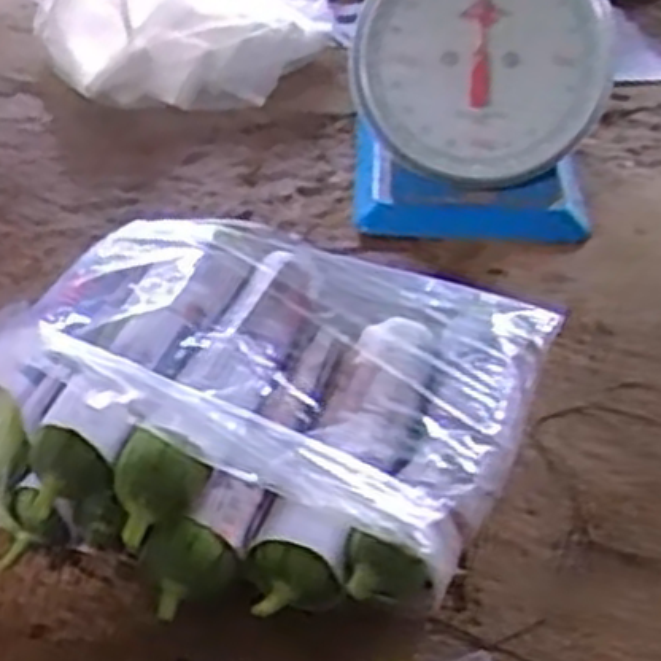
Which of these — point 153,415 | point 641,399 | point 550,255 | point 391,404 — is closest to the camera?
point 153,415

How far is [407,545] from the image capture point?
61.5 centimetres

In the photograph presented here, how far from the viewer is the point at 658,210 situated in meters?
1.00

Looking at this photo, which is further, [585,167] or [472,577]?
[585,167]

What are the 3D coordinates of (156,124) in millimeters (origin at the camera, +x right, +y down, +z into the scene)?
(-172, -204, 1114)

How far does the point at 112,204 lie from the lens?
1.00 meters

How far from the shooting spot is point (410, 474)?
66.1 cm

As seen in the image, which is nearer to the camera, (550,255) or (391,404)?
(391,404)

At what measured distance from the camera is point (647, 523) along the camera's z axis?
70.8 centimetres

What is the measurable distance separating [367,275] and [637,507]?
0.23m

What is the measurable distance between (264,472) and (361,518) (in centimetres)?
5.7

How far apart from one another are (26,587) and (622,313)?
0.47 m

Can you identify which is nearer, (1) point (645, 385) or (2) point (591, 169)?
(1) point (645, 385)

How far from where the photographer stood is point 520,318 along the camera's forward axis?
782 millimetres

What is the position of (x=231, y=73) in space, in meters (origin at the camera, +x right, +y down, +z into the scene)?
(-0.099, -0.257, 1.128)

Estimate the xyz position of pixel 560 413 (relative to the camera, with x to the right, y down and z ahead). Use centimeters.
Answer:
(15.3, 5.6, 79.2)

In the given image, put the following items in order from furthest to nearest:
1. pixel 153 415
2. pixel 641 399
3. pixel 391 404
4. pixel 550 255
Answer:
1. pixel 550 255
2. pixel 641 399
3. pixel 391 404
4. pixel 153 415

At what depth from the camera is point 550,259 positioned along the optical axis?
0.92 meters

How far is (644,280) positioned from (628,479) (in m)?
0.23

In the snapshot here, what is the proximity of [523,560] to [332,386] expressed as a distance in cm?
14.9

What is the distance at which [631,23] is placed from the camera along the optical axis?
126.0 cm

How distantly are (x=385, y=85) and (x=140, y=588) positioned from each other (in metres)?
0.48

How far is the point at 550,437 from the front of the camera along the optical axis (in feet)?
2.55
